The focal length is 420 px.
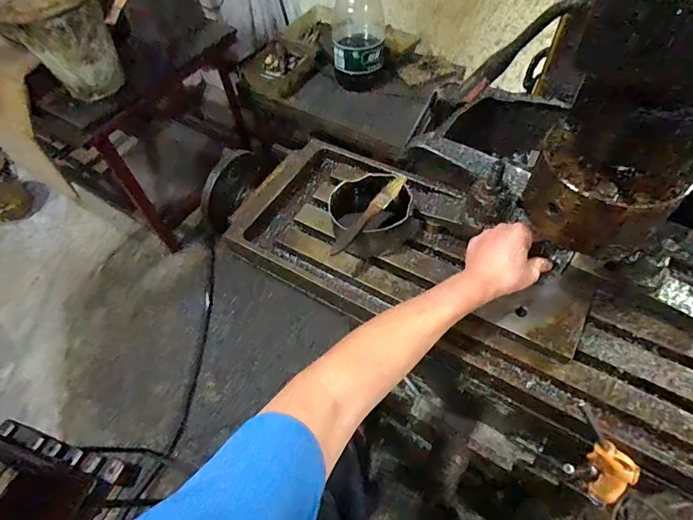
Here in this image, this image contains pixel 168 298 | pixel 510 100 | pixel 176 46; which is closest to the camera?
pixel 510 100

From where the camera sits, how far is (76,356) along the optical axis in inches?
60.56

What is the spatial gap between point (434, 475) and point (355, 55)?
49.87 inches

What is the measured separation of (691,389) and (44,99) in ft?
5.07

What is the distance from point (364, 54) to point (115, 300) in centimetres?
130.8

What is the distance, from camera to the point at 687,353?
1.553 feet

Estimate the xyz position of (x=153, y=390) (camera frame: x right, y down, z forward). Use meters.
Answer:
(-0.651, 0.440, 1.380)

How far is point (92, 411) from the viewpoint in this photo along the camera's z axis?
1.34 meters

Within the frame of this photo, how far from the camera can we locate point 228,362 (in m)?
1.41

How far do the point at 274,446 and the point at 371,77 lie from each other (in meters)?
1.40

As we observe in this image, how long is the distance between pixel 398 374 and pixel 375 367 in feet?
0.12

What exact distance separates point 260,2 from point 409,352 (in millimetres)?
1992

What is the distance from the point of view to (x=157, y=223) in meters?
1.74

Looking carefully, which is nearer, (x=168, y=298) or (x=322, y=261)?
(x=322, y=261)

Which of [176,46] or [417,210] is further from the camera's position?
[176,46]

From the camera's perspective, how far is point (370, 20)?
4.612 feet

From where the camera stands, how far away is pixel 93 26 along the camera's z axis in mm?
1069

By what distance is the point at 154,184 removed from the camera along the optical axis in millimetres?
1775

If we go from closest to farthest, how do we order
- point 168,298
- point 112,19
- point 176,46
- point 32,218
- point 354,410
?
point 354,410
point 112,19
point 176,46
point 168,298
point 32,218

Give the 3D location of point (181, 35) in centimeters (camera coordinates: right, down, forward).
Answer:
(-54.9, -74.3, 135.9)

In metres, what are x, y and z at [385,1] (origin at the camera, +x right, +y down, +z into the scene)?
(0.147, -0.992, 1.602)

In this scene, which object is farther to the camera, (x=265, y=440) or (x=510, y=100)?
(x=510, y=100)

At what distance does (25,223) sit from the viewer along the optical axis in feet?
6.09
